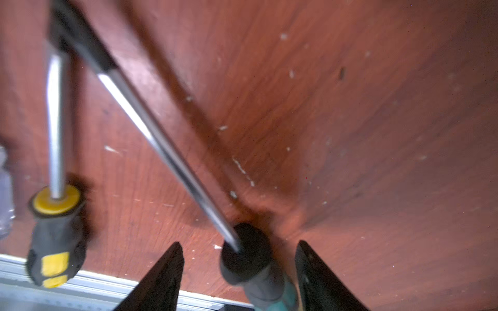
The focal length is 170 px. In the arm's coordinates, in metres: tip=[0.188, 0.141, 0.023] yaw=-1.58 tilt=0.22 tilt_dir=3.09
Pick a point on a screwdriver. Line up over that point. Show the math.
Screwdriver: at (251, 270)
Going straight down, the gripper lands at: (239, 251)
Offset right in the image: about 0.007 m
Offset up in the image: about 0.000 m
Image right, in the arm's axes = (cos(yaw), sin(yaw)) = (cos(-1.58), sin(-1.58)) = (-0.009, -1.000)
Image up, in the arm's axes = (-sin(yaw), cos(yaw)) = (1.000, -0.009)
Move = offset right * image right + offset up * image up = 0.007 * (-0.009, -1.000) + 0.000 * (1.000, -0.009) = (0.000, -0.007) m
Goal = tip + move = (0.188, 0.141) + (0.000, -0.007) = (0.188, 0.134) m
Distance to move = sqrt(0.000^2 + (-0.007)^2) = 0.007 m
Lined up to begin with (within 0.02 m)? 0.007 < 0.02, so yes
